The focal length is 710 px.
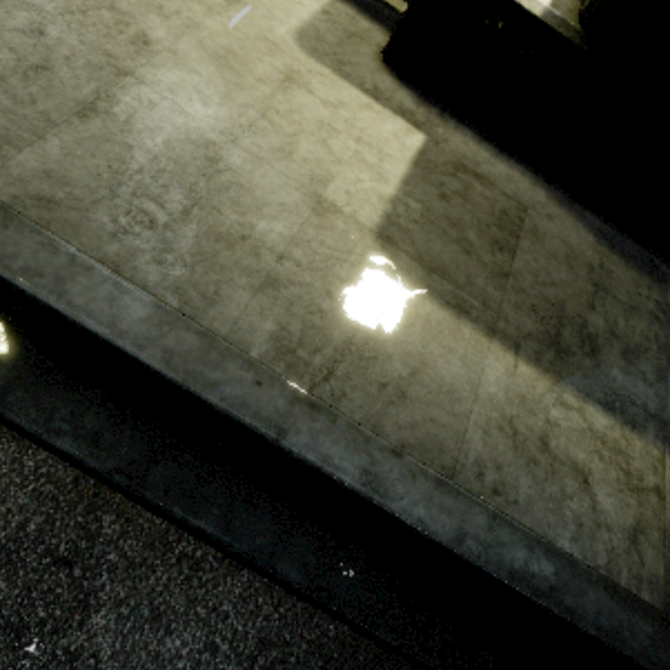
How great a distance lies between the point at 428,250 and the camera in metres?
4.25

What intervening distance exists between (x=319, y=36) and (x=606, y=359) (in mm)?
3018

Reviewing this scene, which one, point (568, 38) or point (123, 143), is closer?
point (123, 143)

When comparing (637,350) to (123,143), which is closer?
(123,143)

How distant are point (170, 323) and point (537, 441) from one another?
6.51 feet

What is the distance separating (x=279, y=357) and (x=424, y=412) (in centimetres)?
78

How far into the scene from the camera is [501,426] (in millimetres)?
3682

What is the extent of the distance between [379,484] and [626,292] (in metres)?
2.81

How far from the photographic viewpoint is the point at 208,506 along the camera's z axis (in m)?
2.95

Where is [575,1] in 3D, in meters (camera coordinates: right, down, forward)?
(1.72, -2.38, 5.00)

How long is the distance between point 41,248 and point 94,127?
2.92ft

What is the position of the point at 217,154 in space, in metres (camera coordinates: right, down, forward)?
(-0.64, -0.99, 3.91)

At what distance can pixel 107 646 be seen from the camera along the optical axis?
2573 millimetres

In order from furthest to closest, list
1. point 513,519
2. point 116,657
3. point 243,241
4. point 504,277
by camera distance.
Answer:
point 504,277
point 243,241
point 513,519
point 116,657

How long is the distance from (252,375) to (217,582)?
0.87 metres

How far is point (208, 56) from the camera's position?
439 cm

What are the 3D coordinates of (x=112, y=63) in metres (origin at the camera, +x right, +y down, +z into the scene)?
(-1.22, -1.51, 3.96)

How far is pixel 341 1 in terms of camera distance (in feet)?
18.4

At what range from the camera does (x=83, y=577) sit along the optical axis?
2.67 meters

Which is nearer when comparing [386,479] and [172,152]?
[386,479]

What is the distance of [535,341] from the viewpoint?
4.21 meters

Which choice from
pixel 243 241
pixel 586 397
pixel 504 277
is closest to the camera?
pixel 243 241

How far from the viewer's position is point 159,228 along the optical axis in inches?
135
